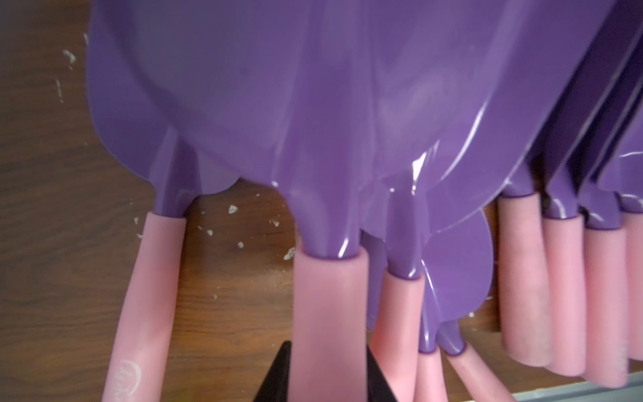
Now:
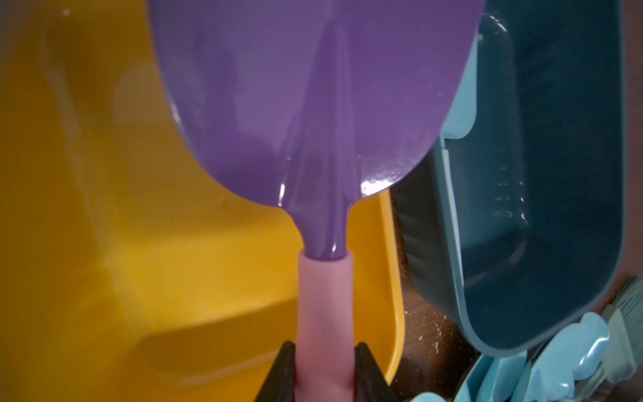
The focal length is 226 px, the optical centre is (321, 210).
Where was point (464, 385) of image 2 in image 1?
out of view
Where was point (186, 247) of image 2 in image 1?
out of view
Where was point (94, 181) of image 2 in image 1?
out of view
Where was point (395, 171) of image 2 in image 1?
moved
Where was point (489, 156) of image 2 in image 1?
out of view
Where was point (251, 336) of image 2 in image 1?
out of view
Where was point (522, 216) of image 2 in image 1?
out of view
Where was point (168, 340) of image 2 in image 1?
out of view
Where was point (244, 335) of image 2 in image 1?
out of view
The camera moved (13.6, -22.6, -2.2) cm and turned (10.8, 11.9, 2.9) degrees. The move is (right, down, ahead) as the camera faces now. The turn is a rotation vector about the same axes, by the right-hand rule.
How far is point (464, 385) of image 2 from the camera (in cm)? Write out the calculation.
In image 1: out of view, so can't triangulate
Depth ~ 21.1 cm
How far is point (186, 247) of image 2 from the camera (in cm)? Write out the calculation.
In image 1: out of view, so can't triangulate
Depth ~ 14.7 cm
